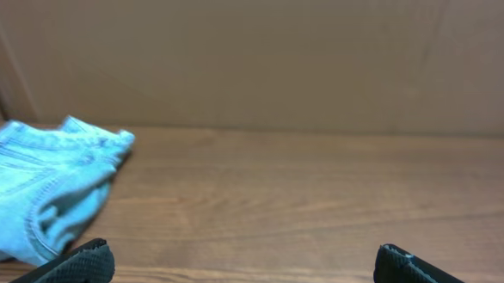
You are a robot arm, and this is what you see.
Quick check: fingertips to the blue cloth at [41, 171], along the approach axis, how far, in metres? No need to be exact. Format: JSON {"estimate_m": 0.27}
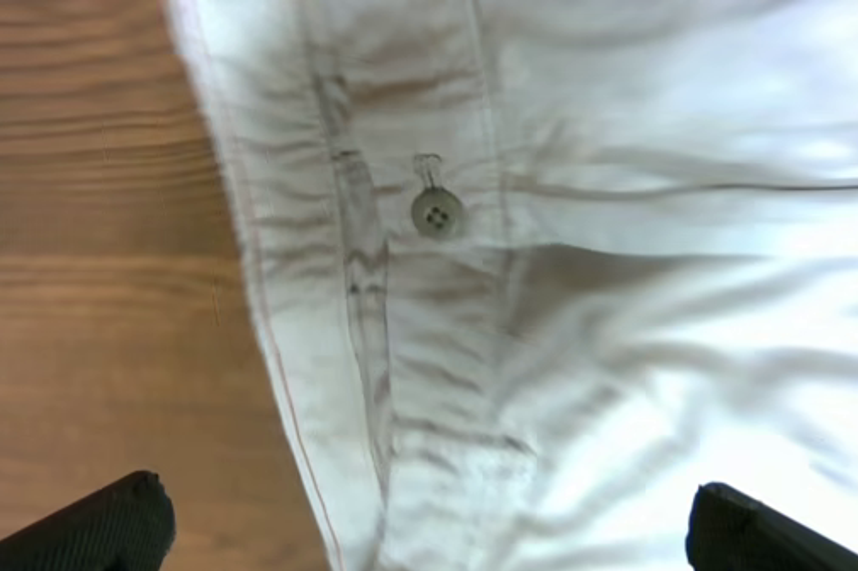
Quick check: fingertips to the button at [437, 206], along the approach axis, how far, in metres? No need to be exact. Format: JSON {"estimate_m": 0.11}
